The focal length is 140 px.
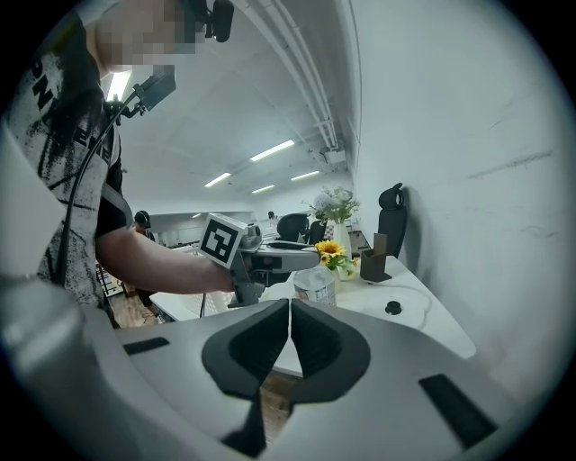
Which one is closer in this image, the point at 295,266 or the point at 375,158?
the point at 295,266

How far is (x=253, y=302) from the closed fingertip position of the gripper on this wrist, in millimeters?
141

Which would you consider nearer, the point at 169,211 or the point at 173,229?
the point at 169,211

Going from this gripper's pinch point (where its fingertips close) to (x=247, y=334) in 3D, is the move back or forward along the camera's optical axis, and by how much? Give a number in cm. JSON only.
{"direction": "back", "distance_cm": 4.7}

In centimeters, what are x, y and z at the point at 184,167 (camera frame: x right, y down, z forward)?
(-360.3, -224.5, 372.7)

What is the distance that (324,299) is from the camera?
215 mm

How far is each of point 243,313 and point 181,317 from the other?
0.525m

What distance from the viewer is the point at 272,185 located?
5798mm

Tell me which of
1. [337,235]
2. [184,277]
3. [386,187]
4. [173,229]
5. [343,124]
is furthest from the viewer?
[173,229]

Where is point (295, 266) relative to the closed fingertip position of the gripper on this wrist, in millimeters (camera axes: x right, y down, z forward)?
(16, 1, 100)

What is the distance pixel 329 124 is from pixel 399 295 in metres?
2.980

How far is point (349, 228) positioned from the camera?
5.813 meters

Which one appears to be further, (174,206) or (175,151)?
(174,206)

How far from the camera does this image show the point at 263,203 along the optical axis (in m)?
6.007

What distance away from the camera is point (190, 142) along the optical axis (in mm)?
2791

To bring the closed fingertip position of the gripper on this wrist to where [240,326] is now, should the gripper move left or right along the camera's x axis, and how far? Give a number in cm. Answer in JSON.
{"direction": "left", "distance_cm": 1.9}

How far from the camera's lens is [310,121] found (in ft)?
9.544

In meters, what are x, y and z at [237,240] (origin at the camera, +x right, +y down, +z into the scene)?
(-0.074, 0.012, 0.183)

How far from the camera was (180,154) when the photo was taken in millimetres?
3067

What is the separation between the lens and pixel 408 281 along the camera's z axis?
1.175ft

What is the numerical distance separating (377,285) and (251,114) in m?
3.773

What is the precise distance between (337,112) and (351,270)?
12.554 feet

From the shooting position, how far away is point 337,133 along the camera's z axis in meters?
3.400

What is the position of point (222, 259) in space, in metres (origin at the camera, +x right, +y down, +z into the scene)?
(-0.097, 0.040, 0.184)

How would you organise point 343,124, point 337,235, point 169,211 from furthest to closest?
1. point 169,211
2. point 343,124
3. point 337,235

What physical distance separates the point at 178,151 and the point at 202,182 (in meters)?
1.771

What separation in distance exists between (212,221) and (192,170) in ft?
18.618
